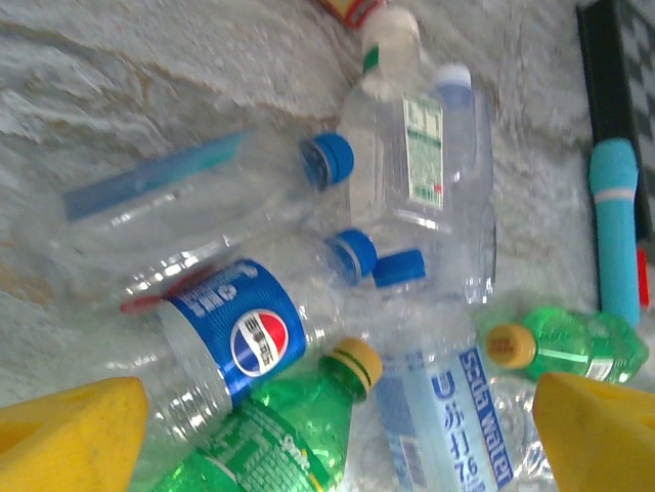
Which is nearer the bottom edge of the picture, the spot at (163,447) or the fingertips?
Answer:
The spot at (163,447)
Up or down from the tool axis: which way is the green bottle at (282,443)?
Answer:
Down
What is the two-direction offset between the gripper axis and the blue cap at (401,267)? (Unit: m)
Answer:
0.038 metres right; 0.042 metres down
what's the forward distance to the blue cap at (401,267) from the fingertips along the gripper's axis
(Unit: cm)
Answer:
14.2 centimetres
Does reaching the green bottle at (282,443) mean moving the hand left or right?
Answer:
Left
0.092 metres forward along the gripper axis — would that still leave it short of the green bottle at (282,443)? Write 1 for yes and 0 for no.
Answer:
0
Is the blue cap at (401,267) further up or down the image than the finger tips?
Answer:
Up
